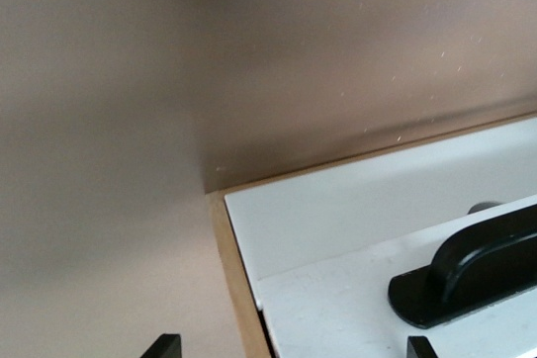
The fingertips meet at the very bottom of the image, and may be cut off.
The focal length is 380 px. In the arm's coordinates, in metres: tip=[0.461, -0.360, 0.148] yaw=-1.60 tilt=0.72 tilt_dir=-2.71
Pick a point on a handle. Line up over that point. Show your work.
Handle: pixel (514, 254)
Where the gripper would land: (224, 153)
Offset right in the picture ≈ 0.117 m
Offset up in the picture ≈ 0.006 m (measured in the arm's xy plane; from this camera angle, the point appears below the landing spot)
Picture right, in the arm's axes = (cos(yaw), sin(yaw)) = (cos(-1.60), sin(-1.60)) = (-0.029, -1.000)
Picture up, in the arm's axes = (-sin(yaw), cos(yaw)) = (1.000, -0.029)
Move = offset right × picture right + offset up × picture up = 0.117 × (-0.029, -1.000) + 0.006 × (1.000, -0.029) = (0.003, -0.117) m
Target = tip + move = (0.461, -0.360) + (0.003, -0.117) = (0.464, -0.477) m
Length of the move = √(0.003² + (-0.117)²) = 0.117 m
Lined up before moving (within 0.02 m)? 0.117 ≥ 0.02, so no
